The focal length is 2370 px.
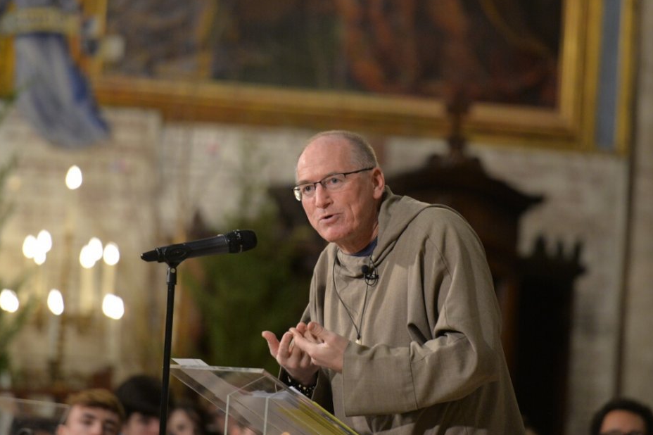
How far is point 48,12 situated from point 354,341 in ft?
49.4

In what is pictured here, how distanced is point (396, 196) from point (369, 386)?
892mm

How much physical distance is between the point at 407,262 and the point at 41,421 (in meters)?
3.50

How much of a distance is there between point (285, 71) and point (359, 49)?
736mm

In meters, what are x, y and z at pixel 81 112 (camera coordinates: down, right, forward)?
(-0.92, -2.14, 20.71)

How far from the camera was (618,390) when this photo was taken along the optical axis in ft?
70.9

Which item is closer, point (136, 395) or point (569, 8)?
point (136, 395)

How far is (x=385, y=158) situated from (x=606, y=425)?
34.5ft

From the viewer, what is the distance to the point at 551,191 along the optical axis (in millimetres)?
21808

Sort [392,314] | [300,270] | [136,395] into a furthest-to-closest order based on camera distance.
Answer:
[300,270], [136,395], [392,314]

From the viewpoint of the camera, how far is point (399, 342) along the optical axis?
19.4ft

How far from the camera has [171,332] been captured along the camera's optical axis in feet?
19.8

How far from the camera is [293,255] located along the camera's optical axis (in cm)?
1981

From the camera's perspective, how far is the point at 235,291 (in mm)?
19000

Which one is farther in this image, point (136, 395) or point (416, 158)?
point (416, 158)

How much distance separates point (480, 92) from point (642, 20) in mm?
1729

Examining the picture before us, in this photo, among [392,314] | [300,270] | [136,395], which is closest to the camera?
[392,314]

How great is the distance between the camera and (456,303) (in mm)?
5600

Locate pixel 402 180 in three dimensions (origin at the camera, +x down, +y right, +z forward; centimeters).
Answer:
(-30, 61, 1908)

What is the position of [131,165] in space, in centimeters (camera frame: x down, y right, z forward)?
(-46, -172, 2093)

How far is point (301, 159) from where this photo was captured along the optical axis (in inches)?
242

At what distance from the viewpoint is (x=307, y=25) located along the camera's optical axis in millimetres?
21510
